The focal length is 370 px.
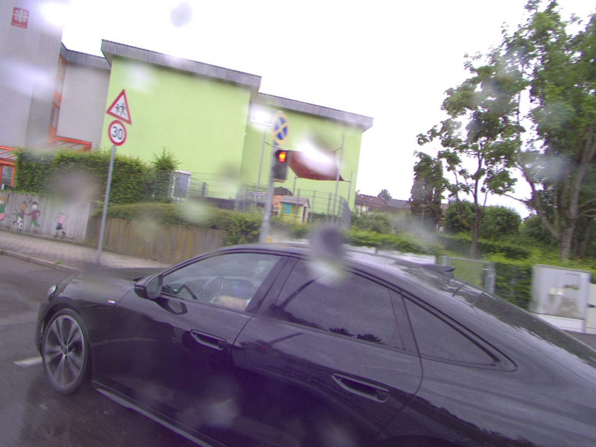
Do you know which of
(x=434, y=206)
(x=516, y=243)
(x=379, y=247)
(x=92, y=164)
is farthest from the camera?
(x=434, y=206)

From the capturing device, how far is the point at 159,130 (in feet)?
76.8

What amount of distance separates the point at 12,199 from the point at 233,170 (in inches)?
504

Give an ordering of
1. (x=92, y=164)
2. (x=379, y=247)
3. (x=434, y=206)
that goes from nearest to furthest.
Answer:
(x=379, y=247)
(x=92, y=164)
(x=434, y=206)

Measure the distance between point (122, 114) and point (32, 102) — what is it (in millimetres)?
16250

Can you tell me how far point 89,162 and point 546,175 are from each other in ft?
72.3

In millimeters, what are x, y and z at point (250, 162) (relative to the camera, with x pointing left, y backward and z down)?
(3501, -27389, -4349)

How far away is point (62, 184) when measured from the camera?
14.0m

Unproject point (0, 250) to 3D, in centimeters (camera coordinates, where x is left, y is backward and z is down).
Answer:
(725, -887, 63)

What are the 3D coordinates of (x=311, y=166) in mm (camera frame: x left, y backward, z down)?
(-637, -17273, -2556)

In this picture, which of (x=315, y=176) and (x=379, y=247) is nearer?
(x=379, y=247)

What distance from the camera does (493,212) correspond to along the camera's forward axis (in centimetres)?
3027

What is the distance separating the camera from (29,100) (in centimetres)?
2038

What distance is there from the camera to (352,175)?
29135 mm

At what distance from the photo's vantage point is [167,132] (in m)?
23.5

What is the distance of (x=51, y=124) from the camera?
2397cm

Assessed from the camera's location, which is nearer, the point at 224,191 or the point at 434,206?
the point at 224,191

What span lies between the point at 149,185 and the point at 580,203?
63.6 feet

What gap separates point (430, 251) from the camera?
30.1ft

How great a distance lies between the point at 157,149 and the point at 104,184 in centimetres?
1059

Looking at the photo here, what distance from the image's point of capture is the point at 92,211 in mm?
12299

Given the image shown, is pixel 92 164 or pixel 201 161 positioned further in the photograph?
pixel 201 161

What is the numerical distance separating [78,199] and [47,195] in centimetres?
139
